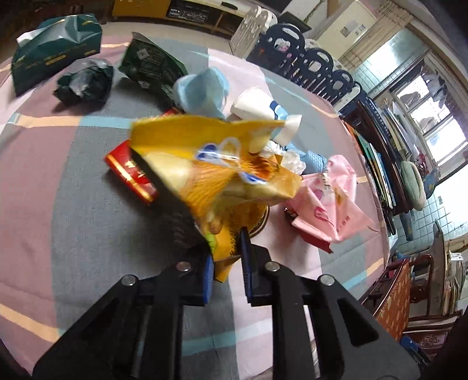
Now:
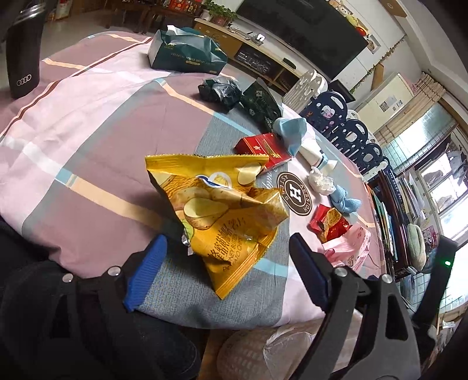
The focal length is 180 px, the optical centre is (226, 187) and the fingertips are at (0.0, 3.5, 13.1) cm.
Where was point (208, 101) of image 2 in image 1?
[74, 105]
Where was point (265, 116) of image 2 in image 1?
[162, 82]
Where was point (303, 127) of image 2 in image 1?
[213, 86]
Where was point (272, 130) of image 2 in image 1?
[174, 101]
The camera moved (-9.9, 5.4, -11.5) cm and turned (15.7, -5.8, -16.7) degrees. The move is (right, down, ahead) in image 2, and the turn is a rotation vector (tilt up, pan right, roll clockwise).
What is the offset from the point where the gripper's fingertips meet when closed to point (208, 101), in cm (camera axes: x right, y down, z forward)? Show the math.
In image 1: (74, 105)
Lens distortion: too large to triangulate
Depth by eye ≈ 29.1 cm
Right of the camera ≈ -3.2 cm
Down from the camera ≈ -15.2 cm
From the fingertips = (right, down, depth) - fingertips = (-3.2, -15.2, 29.1) - (0.0, 3.5, 13.1) = (-3.2, -18.7, 16.0) cm
Between the fingers? no
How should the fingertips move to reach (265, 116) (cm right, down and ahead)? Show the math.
In image 1: (162, 82)
Lens distortion: too large to triangulate
Depth by eye ≈ 31.7 cm
Right of the camera ≈ 7.5 cm
Down from the camera ≈ -13.6 cm
From the fingertips = (right, down, depth) - fingertips = (7.5, -13.6, 31.7) - (0.0, 3.5, 13.1) = (7.5, -17.1, 18.6) cm
Between the fingers? no
